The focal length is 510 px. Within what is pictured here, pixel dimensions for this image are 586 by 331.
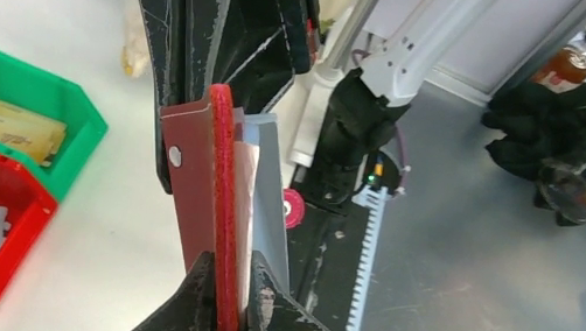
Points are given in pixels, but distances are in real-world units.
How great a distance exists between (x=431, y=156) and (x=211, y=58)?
67.5 cm

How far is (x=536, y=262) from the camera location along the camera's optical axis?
0.756 m

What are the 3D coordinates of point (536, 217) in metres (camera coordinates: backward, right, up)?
(-0.813, 0.370, -0.081)

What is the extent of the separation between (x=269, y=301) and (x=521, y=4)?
0.855 metres

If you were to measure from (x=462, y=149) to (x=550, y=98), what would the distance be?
172mm

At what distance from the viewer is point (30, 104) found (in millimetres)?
568

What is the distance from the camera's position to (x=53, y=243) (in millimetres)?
509

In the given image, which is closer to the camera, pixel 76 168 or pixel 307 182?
pixel 76 168

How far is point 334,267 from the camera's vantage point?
623 millimetres

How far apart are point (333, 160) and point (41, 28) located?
1.437 feet

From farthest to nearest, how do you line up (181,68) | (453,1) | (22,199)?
(453,1) > (22,199) > (181,68)

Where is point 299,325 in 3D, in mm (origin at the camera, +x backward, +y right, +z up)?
(-88, 1, -28)

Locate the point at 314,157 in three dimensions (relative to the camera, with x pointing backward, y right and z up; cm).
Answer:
(-69.7, 2.7, 0.9)

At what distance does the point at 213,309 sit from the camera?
97mm

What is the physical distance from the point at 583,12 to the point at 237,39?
2.542ft

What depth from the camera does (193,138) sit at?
164 mm

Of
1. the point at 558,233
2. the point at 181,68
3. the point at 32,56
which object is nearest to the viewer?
the point at 181,68

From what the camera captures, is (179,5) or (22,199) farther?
(22,199)

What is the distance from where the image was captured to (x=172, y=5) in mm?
178

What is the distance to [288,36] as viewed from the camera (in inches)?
8.49

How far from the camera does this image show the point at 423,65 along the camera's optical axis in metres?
0.573

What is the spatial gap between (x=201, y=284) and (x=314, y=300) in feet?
1.624

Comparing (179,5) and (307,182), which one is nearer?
(179,5)
